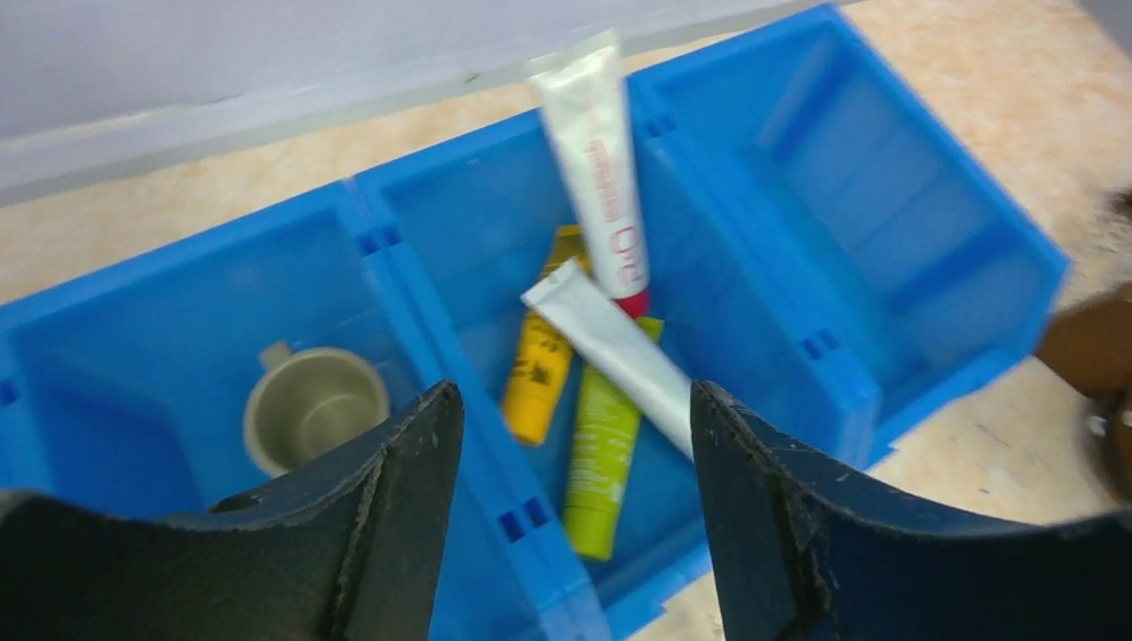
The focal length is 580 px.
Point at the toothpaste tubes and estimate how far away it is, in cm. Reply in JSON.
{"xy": [621, 354], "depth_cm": 32.1}
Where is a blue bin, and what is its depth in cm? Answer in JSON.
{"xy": [935, 254], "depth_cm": 34.8}
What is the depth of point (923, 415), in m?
0.315
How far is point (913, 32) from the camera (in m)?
0.518
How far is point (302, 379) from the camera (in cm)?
29.7
